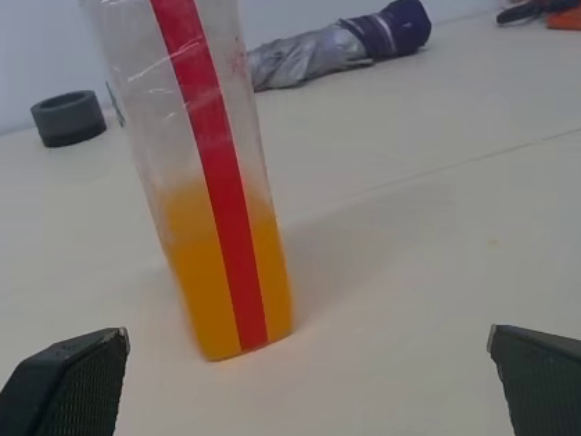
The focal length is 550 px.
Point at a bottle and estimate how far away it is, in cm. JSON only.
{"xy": [164, 18], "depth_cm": 16.0}
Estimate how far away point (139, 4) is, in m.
0.158
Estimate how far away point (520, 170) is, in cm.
30.9
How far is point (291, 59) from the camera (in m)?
0.540
